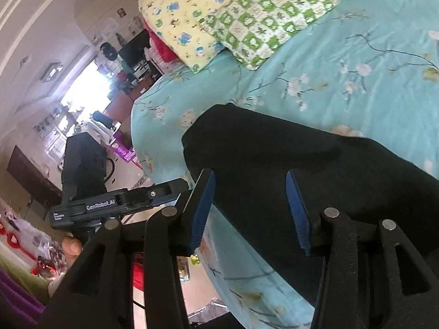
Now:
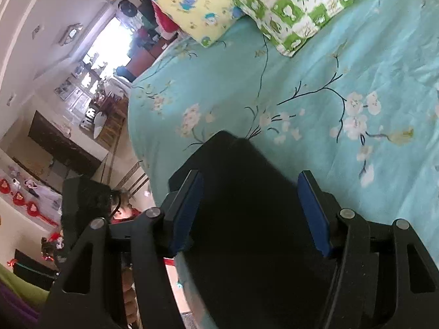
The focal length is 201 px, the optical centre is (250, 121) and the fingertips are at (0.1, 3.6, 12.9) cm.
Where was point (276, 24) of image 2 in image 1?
[246, 51]
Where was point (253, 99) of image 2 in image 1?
[233, 95]
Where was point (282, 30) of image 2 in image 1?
[250, 54]
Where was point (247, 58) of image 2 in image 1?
[226, 76]
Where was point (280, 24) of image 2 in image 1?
[248, 50]
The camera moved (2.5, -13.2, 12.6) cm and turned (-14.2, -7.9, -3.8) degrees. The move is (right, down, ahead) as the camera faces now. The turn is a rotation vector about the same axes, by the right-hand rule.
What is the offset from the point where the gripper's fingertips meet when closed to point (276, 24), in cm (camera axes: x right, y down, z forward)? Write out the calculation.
In image 1: (246, 51)
Lens distortion: too large to triangulate
Depth by eye ~ 29.9 cm
Right of the camera ~ 4.4 cm
Down from the camera ~ -15.9 cm
From the fingertips = (right, down, depth) - fingertips = (4.4, -15.9, 29.9) - (0.1, 3.6, 12.9) = (4.3, -19.5, 17.0) cm
Between the fingers? no
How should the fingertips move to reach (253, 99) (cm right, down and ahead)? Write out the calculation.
In image 1: (233, 95)
Lens distortion: small
With the camera's turn undone = (233, 95) rotated by (14.2, 7.9, 3.8) degrees = (264, 41)
Parallax in y = 41 - 99 = -58 px
Pixels from centre = 41 - 121 = -80 px
Depth = (focal length * move down - pixels from centre * move ahead) / parallax = (201 * (-13.2) - (-80) * 12.6) / (-58) = (-2653.2 - (-1008)) / (-58) = -1645.2 / (-58) = 28.4 cm
Right of the camera = (x - centre x) * depth / focal length = (253 - 250) * 28.4 / 201 = 0.4 cm
Down from the camera = (y - centre y) * depth / focal length = (99 - 121) * 28.4 / 201 = -3.1 cm
From the fingertips = (right, down, depth) - fingertips = (0.4, -3.1, 28.4) - (0.1, 3.6, 12.9) = (0.3, -6.7, 15.5) cm
Between the fingers? no
